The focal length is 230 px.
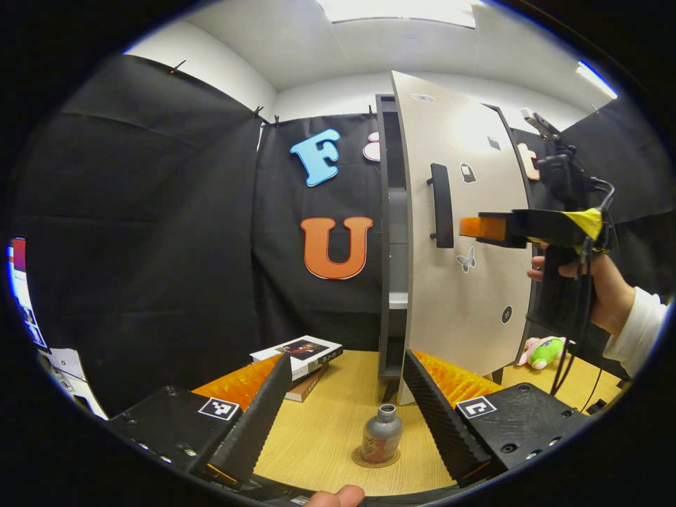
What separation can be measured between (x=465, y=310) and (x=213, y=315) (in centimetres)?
87.0

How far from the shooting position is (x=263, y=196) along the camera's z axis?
1.01 meters

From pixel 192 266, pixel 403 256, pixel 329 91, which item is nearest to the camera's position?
pixel 403 256

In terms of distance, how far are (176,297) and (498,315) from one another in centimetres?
96.3

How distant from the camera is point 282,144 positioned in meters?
1.05

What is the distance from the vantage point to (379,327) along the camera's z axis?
91.9 cm

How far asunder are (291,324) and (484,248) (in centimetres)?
91.5

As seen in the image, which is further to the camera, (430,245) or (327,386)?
(327,386)

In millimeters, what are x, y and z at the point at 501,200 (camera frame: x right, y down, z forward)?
(329, -124, 359)

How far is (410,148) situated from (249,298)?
92.1cm

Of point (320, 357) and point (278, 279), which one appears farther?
point (278, 279)

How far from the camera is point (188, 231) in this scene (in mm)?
716

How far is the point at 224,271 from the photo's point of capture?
84.9 centimetres

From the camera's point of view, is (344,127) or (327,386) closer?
(327,386)

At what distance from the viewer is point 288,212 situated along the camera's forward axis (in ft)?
3.31

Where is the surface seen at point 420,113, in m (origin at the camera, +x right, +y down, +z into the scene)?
(0.151, -0.301, 0.328)

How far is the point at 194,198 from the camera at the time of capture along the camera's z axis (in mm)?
735

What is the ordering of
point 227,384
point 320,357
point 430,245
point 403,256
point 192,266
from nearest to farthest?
point 227,384 < point 430,245 < point 403,256 < point 320,357 < point 192,266

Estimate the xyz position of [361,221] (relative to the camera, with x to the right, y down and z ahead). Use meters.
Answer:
(0.099, -0.155, 0.945)

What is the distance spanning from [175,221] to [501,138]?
106.1cm

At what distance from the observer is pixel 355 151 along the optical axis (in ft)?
3.31

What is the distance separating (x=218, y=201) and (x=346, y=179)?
0.58 metres

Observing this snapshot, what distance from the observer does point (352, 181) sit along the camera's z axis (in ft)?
3.25
